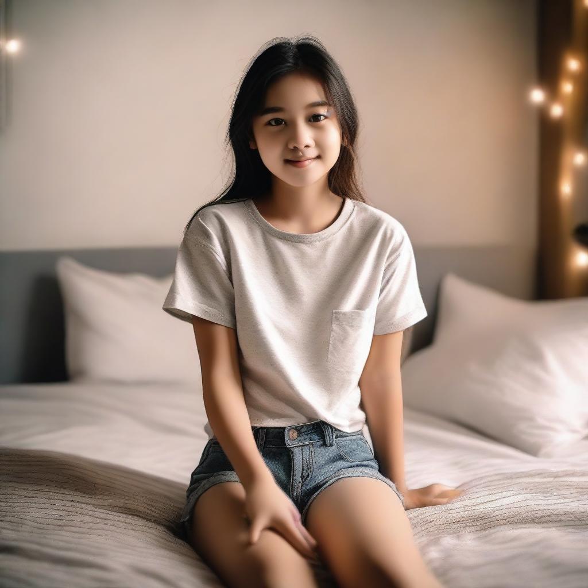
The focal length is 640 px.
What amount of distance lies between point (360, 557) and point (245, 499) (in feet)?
0.58

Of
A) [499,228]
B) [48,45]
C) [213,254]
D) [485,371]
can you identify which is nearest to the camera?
[213,254]

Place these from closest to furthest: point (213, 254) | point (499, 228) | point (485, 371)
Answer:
point (213, 254) → point (485, 371) → point (499, 228)

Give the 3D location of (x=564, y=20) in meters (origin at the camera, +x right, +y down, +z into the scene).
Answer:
(1.02, -1.03, 2.40)

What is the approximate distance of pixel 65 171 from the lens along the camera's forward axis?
2.24 meters

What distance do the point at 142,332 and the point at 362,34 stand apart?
55.2 inches

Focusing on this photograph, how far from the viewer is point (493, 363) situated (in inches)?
68.1

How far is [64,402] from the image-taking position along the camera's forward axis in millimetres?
1812

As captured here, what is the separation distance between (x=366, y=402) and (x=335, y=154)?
1.42 feet

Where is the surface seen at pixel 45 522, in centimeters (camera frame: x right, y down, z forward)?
(-37, 34, 94)

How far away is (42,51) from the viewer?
7.23 ft

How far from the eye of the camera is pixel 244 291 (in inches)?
39.9

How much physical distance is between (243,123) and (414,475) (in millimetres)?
798

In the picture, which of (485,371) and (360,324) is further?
(485,371)

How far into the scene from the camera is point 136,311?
6.67 feet

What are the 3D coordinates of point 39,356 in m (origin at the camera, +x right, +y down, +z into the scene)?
(-0.86, 0.21, 2.14)

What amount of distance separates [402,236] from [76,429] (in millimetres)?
962

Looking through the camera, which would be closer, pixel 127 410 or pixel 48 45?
pixel 127 410

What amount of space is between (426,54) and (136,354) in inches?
62.9

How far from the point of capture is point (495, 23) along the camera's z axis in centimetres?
254

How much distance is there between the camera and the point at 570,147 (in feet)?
7.78

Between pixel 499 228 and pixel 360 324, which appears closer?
pixel 360 324

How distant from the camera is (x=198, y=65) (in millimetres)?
2320
